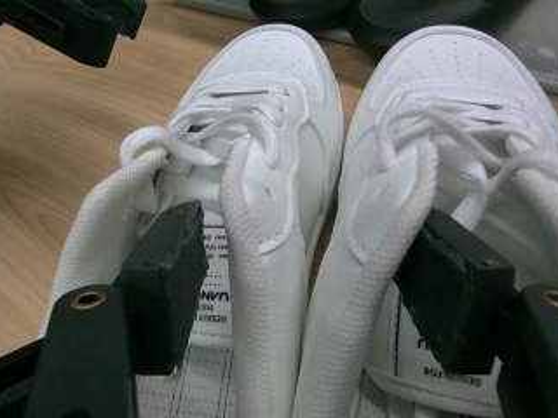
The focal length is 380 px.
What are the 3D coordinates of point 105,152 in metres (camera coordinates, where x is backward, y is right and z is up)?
(-0.266, -0.124, 0.041)

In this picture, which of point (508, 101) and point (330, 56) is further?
point (330, 56)

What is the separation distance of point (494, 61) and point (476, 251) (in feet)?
0.487

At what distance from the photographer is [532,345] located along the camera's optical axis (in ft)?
0.206

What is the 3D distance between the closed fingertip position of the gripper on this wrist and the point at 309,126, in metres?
0.077

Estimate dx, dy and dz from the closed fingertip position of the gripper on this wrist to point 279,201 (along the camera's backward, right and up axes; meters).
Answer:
(-0.002, -0.005, 0.011)

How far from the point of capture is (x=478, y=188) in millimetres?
126

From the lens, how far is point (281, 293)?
3.89 inches

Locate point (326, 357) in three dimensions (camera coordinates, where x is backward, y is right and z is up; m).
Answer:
(-0.093, 0.012, -0.037)

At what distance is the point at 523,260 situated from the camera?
0.122 metres

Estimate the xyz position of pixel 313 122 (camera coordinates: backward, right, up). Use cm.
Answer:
(-17.5, 1.5, 4.0)

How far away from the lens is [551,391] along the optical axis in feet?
0.183

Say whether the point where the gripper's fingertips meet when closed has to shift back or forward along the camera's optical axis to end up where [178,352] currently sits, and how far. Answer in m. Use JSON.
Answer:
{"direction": "back", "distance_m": 0.036}

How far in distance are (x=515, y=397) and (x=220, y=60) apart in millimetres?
202

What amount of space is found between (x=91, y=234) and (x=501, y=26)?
12.15 inches

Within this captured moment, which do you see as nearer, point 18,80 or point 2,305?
point 2,305

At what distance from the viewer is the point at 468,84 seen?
17.1cm

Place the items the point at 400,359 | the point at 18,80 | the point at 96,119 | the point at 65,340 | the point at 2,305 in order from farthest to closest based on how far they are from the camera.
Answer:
the point at 18,80 → the point at 96,119 → the point at 2,305 → the point at 400,359 → the point at 65,340

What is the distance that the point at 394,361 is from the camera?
13.6 cm

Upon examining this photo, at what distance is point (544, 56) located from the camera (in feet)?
0.838

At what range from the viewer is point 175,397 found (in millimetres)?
161

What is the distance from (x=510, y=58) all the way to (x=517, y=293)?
16.4 cm

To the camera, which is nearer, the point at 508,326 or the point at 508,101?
the point at 508,326

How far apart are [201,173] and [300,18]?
0.572 ft

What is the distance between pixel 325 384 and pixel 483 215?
0.081m

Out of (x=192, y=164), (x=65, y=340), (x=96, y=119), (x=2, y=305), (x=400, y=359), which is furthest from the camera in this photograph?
(x=96, y=119)

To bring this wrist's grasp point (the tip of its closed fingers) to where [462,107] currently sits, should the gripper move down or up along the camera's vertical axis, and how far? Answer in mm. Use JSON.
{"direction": "up", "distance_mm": 50}
